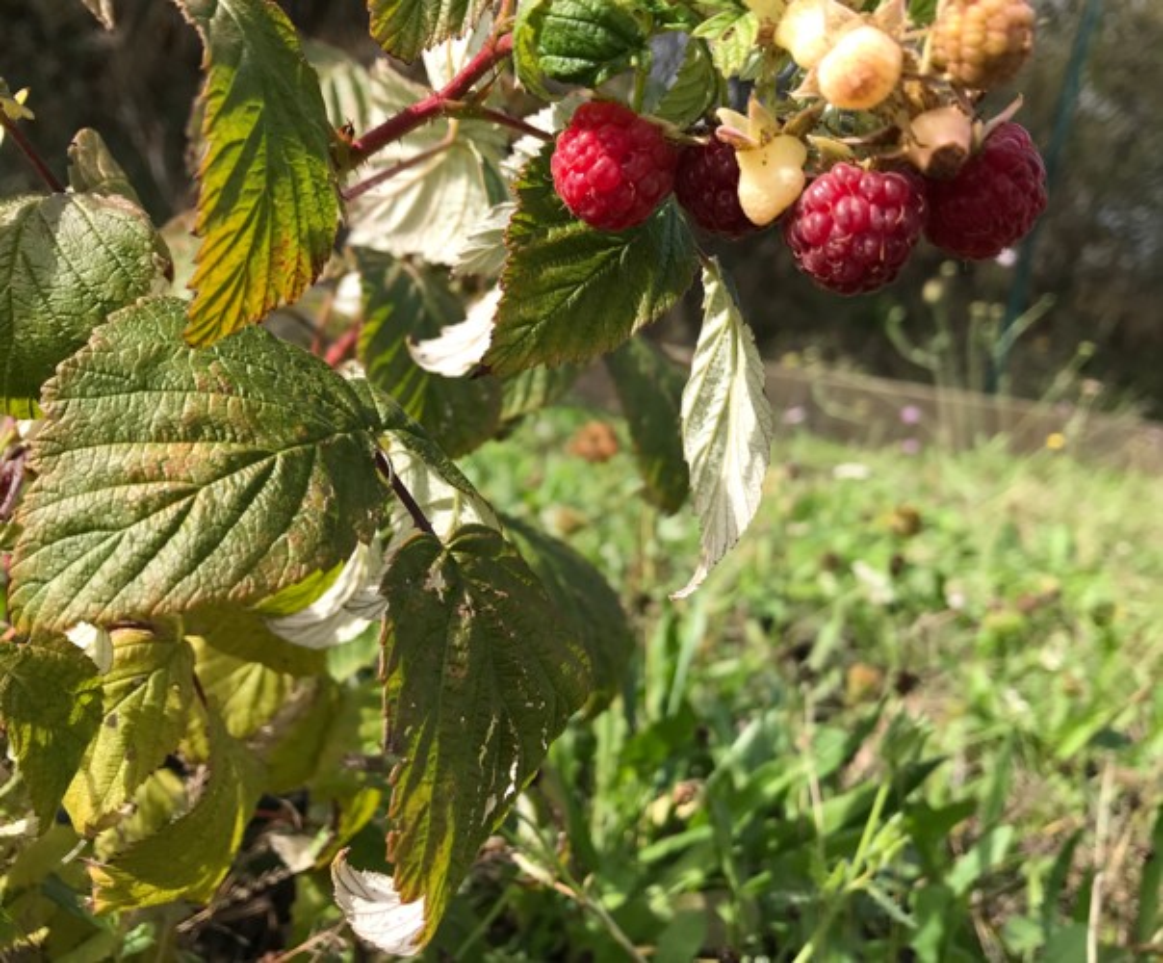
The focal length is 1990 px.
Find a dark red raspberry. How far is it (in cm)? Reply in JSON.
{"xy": [988, 197], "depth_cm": 27.2}
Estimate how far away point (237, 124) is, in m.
0.27
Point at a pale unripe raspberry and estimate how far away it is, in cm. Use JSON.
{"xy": [861, 70], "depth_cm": 25.3}
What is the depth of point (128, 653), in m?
0.33
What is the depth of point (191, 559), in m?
0.27
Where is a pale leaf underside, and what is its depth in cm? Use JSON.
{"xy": [723, 424], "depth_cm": 30.0}
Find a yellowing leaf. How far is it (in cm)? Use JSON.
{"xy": [133, 723], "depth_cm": 32.0}
